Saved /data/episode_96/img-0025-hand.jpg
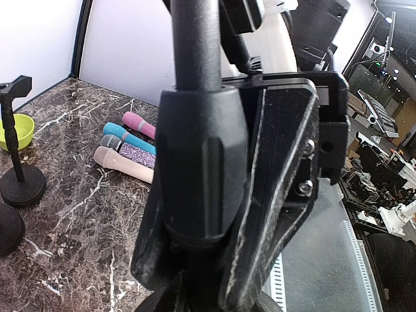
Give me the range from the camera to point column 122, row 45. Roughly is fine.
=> 0.74 metres
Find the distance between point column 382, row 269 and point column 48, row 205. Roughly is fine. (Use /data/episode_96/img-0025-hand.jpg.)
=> 1.02 metres
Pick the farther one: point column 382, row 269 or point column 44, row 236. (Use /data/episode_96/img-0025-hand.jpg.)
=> Point column 382, row 269
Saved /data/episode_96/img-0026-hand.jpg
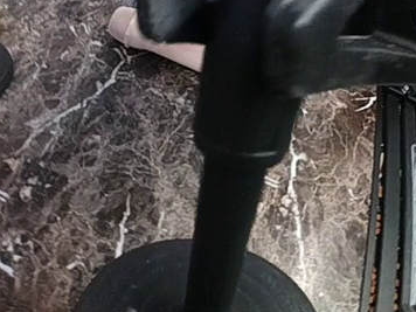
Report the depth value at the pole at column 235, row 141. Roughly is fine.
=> 0.09 metres
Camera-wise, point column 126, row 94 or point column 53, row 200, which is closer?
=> Point column 53, row 200
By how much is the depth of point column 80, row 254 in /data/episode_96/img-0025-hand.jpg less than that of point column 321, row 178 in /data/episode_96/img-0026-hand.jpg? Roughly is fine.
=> 0.11 metres
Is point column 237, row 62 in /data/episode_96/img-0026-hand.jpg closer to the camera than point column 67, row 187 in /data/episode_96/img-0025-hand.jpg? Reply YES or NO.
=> YES
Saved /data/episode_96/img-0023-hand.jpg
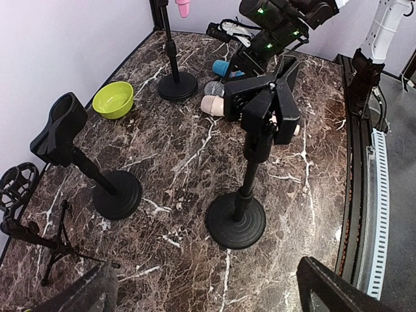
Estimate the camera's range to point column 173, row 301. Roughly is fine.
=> 0.33 metres
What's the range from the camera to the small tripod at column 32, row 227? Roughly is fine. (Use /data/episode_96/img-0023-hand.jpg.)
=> 0.26 metres
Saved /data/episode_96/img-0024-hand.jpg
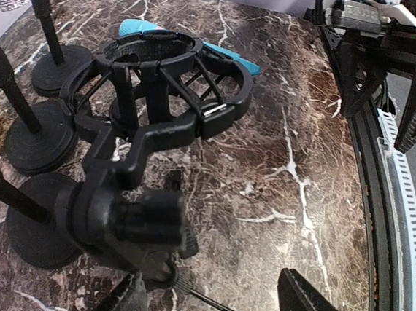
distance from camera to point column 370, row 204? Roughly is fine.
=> 0.30 metres
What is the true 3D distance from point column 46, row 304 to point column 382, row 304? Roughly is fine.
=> 0.39 metres
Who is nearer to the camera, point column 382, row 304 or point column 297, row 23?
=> Point column 382, row 304
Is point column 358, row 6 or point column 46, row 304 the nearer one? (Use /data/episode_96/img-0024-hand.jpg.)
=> Point column 358, row 6
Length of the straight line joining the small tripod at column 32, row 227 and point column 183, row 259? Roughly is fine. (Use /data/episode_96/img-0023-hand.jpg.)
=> 0.26 metres
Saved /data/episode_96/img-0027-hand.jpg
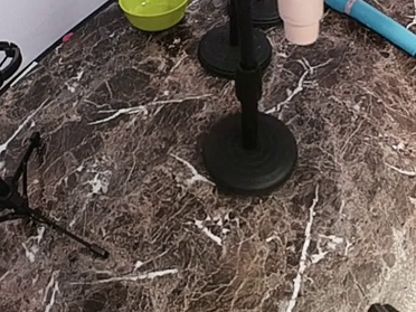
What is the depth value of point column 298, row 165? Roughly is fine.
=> 0.45 metres
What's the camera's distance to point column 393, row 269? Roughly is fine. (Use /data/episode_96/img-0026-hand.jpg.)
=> 0.38 metres
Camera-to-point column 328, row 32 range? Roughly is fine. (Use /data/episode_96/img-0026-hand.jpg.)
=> 0.06 metres
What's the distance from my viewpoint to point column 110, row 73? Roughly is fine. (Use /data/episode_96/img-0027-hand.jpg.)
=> 0.54 metres
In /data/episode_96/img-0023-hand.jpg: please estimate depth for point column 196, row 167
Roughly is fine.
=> 0.46 metres
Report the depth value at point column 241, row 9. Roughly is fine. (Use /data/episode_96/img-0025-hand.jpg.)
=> 0.07 metres
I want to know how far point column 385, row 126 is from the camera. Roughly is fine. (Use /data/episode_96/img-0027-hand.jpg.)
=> 0.48 metres
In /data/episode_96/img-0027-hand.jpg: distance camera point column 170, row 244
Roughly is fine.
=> 0.40 metres
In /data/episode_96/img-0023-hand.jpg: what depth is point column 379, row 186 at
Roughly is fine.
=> 0.40 metres
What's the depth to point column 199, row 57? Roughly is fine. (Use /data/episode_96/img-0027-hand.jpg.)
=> 0.55 metres
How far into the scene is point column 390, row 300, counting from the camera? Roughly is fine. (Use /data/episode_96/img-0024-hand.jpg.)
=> 0.23 metres
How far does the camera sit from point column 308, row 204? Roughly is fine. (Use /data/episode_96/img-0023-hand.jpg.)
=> 0.41 metres
